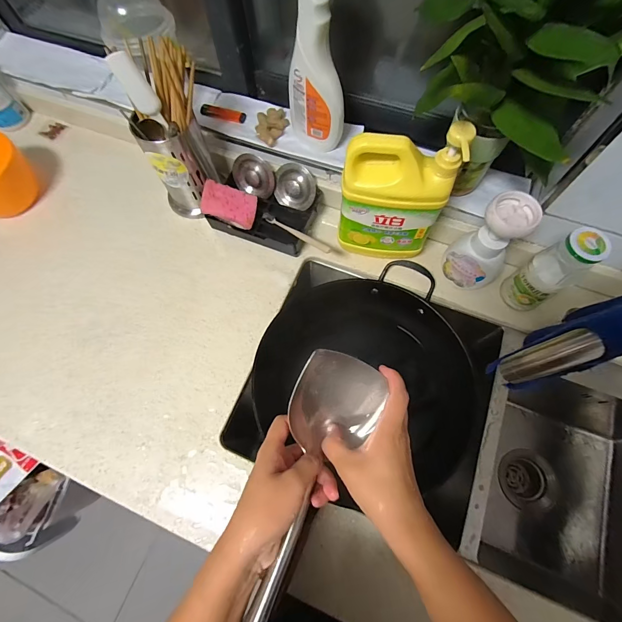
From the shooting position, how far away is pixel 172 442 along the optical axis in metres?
0.488

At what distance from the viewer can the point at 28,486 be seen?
581 millimetres

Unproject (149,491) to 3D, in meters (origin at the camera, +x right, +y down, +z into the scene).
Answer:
(-0.232, 0.260, 0.464)

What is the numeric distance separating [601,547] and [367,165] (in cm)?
78.7

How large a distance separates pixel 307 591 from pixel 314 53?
71.3 centimetres

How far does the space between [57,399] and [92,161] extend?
505mm

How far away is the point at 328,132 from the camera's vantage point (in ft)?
1.743

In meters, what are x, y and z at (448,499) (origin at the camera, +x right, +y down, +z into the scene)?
(0.208, 0.287, 0.490)

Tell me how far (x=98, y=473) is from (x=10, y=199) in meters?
0.563

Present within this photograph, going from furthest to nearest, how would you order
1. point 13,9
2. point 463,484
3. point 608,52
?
point 13,9
point 463,484
point 608,52

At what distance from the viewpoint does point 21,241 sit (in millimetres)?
635

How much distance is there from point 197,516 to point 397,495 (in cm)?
32.5

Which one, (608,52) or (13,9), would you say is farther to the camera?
(13,9)

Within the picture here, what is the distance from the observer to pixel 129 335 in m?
0.552

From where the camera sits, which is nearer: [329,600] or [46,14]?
[329,600]

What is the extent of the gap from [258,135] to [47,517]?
74.9cm

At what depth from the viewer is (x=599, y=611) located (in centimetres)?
55.2

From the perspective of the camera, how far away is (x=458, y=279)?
545 millimetres

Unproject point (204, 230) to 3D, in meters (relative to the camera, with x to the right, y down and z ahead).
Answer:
(-0.205, -0.156, 0.623)

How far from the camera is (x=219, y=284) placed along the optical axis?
0.578 m

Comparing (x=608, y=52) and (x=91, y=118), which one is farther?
(x=91, y=118)

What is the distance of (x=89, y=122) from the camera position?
723 mm

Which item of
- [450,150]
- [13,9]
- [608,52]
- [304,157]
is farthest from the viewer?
[13,9]
